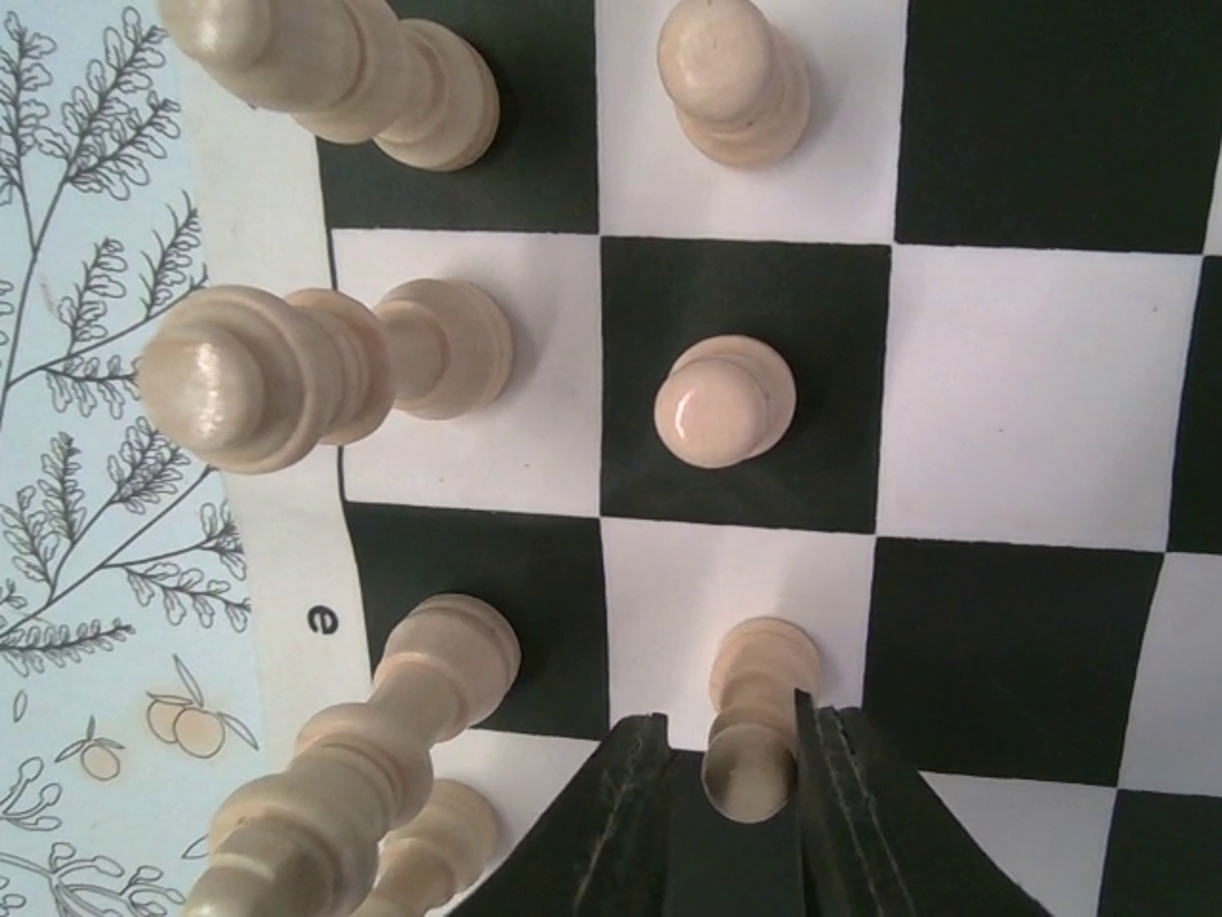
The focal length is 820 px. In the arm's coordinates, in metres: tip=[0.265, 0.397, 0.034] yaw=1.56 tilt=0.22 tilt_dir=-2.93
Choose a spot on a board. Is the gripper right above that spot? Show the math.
Board: pixel (1125, 258)
Going straight down, the gripper lands at: (749, 757)
Error right in the image ~ 0.045 m
Error up in the image ~ 0.056 m
Image right, in the arm's axes = (cos(yaw), sin(yaw)) = (cos(1.56), sin(1.56)) = (0.011, 1.000)
Image up, in the arm's axes = (-sin(yaw), cos(yaw)) = (-1.000, 0.011)
Move = error right * image right + error up * image up = 0.045 * (0.011, 1.000) + 0.056 * (-1.000, 0.011) = (-0.056, 0.046) m
New position = tip + move = (0.265, 0.397) + (-0.056, 0.046) = (0.209, 0.443) m
Length of the move = sqrt((-0.056)**2 + 0.046**2) = 0.072 m
Lined up (within 0.02 m)? 0.072 >= 0.02, so no
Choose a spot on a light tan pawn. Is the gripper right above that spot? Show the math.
Light tan pawn: pixel (766, 663)
Going straight down, the gripper lands at: (749, 757)
Error right in the image ~ 0.002 m
Error up in the image ~ 0.005 m
Image right, in the arm's axes = (cos(yaw), sin(yaw)) = (cos(1.56), sin(1.56)) = (0.011, 1.000)
Image up, in the arm's axes = (-sin(yaw), cos(yaw)) = (-1.000, 0.011)
Move = error right * image right + error up * image up = 0.002 * (0.011, 1.000) + 0.005 * (-1.000, 0.011) = (-0.005, 0.002) m
New position = tip + move = (0.265, 0.397) + (-0.005, 0.002) = (0.260, 0.399) m
Length of the move = sqrt((-0.005)**2 + 0.002**2) = 0.005 m
Lined up (within 0.02 m)? 0.005 < 0.02, so yes
